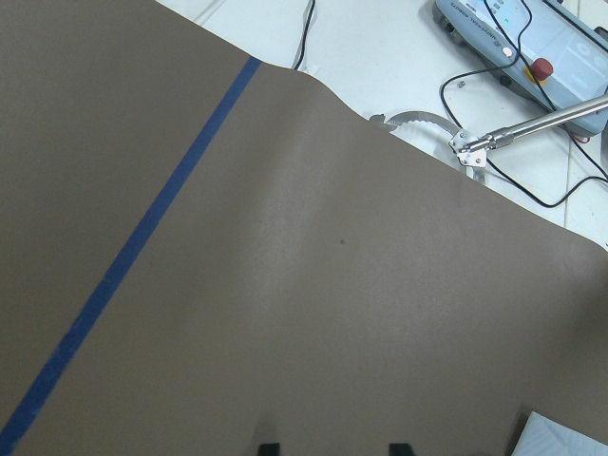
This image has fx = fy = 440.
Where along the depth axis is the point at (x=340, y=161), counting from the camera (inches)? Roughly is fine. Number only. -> 14
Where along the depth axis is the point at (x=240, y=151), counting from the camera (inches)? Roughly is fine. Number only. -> 13
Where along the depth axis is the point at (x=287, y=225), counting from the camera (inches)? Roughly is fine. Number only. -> 12
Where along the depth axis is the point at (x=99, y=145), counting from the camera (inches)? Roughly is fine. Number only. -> 11
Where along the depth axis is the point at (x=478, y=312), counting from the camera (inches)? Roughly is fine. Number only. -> 13
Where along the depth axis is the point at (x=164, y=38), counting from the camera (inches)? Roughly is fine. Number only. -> 13
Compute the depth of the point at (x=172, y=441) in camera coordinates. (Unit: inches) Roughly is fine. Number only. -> 9
